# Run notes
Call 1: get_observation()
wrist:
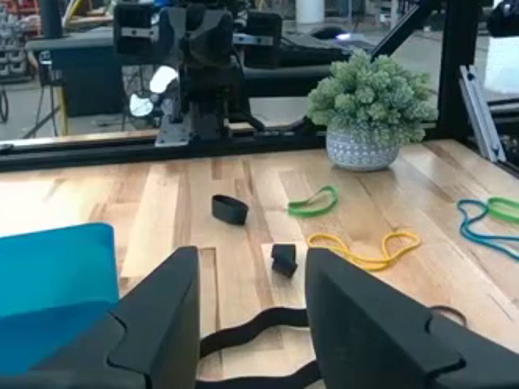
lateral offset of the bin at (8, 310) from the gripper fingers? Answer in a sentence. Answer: To line the gripper up with the bin at (8, 310), it needs to move 14.7 cm to the left.
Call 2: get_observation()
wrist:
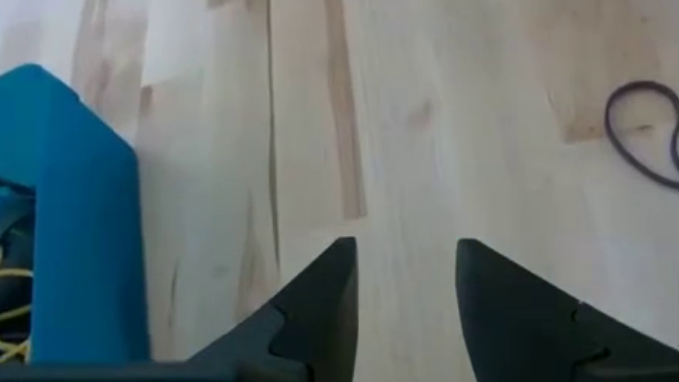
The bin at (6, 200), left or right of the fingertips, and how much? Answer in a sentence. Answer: Centering the tool tip on the bin at (6, 200) calls for a sideways translation of 19.8 cm to the left.
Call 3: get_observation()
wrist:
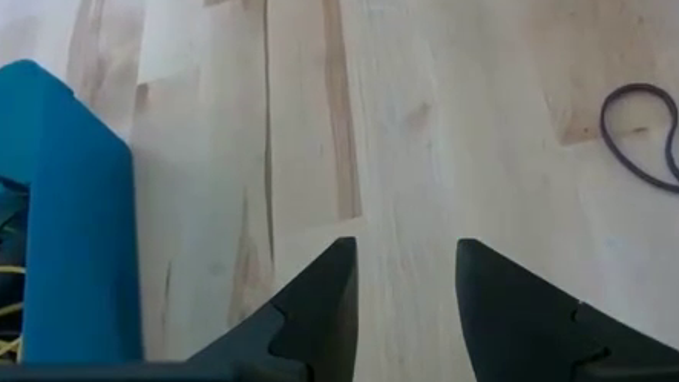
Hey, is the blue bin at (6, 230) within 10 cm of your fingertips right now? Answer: No.
